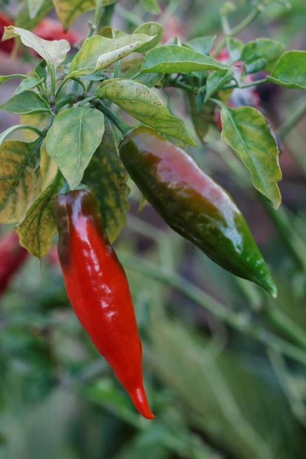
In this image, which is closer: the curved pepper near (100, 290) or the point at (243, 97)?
Closer: the curved pepper near (100, 290)
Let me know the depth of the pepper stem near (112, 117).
Around 28.8 cm.
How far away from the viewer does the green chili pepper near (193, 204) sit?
I'd say 28.0 cm.
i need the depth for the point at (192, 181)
Around 28.2 cm.
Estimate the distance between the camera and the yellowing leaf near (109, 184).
It's about 30.9 cm away.
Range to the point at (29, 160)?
Looks like 30.2 cm.
